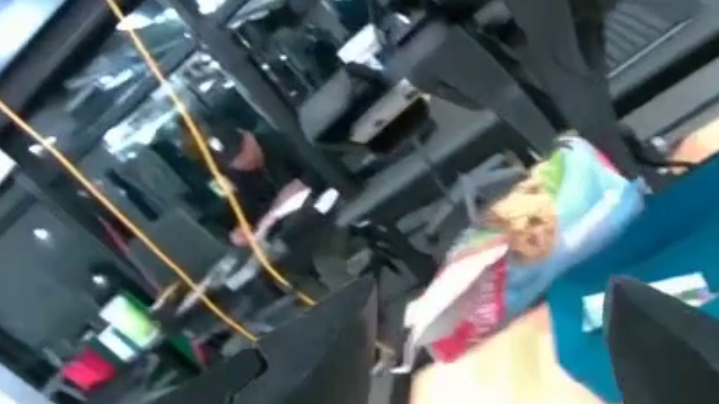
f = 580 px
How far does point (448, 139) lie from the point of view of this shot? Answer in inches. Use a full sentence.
Relative to the camera, point (448, 139) sits at a depth of 40.6 in.

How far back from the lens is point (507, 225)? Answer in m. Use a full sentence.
Along the camera's viewing axis, point (507, 225) is 0.141 m out.

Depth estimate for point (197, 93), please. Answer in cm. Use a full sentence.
The distance from the camera to point (197, 93) is 366.0 cm.

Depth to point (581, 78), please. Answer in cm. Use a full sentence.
Point (581, 78) lies at roughly 18.4 cm from the camera.

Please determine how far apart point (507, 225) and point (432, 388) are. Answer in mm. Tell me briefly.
Straight-line distance, point (507, 225) to point (432, 388): 639 mm.

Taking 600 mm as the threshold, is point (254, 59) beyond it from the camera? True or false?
true

